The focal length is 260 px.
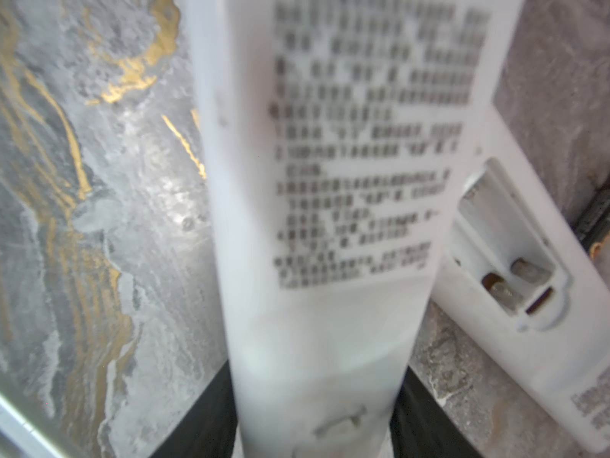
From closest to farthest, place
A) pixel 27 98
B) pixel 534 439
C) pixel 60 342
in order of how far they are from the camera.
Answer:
pixel 27 98 → pixel 60 342 → pixel 534 439

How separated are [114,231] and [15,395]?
7.1 centimetres

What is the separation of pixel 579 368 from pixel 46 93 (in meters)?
0.201

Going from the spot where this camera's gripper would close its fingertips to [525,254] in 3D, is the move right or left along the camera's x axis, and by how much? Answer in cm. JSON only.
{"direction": "right", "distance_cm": 7.4}

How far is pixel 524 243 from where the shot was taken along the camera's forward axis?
83 millimetres

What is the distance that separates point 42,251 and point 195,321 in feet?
0.164

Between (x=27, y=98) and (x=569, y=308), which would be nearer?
(x=27, y=98)

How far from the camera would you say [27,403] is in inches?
3.72

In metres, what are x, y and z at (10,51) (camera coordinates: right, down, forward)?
(-0.075, -0.043, 0.066)

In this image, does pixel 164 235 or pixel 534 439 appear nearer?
pixel 164 235

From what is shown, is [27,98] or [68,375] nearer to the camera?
[27,98]

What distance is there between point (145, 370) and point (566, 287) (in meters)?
0.154

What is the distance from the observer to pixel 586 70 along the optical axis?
87mm

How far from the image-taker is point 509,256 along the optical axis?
8.6cm

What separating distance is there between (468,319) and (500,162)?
5.0 cm

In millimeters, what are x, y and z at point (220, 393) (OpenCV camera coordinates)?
(-24, 44, 75)

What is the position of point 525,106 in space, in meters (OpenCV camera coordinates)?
(0.078, -0.040, 0.088)

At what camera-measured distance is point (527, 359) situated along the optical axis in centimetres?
9.5

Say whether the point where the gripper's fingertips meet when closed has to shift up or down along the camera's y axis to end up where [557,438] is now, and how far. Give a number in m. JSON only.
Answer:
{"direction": "down", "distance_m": 0.063}

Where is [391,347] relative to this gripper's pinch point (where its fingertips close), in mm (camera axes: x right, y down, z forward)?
(21, -21, -31)

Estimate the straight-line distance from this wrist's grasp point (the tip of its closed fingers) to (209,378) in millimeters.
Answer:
39

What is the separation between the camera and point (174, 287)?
0.292 ft

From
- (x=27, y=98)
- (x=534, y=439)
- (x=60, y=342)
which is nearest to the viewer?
(x=27, y=98)

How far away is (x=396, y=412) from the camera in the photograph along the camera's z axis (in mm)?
81

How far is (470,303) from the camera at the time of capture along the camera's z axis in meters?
0.084

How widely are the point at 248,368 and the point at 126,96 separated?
7.6 centimetres

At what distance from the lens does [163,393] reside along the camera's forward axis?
10.1 cm
